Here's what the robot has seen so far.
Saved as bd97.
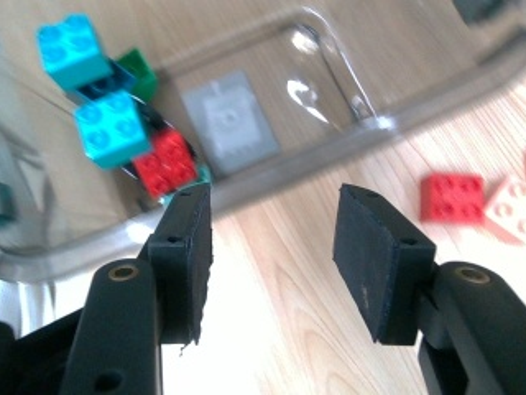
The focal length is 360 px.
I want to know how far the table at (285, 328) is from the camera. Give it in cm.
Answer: 24.1
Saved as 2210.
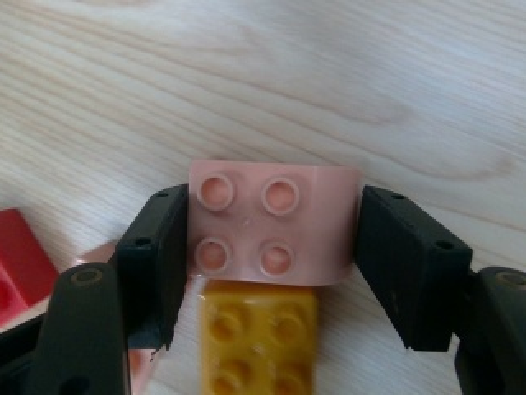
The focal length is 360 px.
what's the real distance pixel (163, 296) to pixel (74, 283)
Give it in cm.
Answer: 1.7
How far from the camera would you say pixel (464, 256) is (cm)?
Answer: 6.8
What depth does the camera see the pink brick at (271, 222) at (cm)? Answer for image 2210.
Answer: 8.7
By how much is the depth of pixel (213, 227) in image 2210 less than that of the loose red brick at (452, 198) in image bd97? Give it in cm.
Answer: 14.6
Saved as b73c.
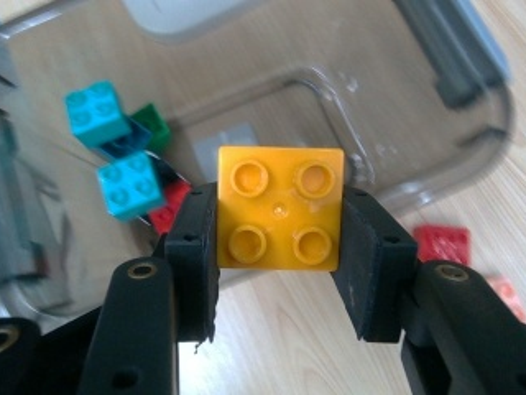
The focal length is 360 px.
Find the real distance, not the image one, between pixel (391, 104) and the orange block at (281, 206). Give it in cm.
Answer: 23.0
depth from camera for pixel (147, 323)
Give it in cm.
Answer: 5.6
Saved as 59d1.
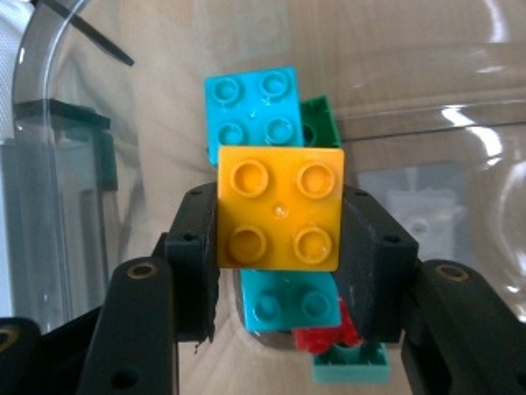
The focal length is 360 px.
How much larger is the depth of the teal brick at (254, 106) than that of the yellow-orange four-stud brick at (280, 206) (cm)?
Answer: 2.6
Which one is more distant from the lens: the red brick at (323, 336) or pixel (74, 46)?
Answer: red brick at (323, 336)
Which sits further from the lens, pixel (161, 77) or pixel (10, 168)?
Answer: pixel (161, 77)
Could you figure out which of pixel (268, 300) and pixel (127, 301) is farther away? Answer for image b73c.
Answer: pixel (268, 300)
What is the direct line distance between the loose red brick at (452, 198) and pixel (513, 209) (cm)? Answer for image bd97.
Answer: 3.6
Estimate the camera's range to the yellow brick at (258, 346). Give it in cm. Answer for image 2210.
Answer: 8.4
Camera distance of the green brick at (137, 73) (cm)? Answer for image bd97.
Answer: 24.4
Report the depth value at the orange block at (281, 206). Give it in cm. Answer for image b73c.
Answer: 10.2
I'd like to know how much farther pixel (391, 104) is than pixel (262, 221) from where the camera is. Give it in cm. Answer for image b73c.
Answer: 19.2
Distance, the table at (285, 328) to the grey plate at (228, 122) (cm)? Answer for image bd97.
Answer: 15.0
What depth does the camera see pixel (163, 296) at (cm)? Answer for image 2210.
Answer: 7.0
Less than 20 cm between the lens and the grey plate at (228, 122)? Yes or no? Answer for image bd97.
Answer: no
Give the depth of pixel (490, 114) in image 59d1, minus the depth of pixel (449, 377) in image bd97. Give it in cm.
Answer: 12.0
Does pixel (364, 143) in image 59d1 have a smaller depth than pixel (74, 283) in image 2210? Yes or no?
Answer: no
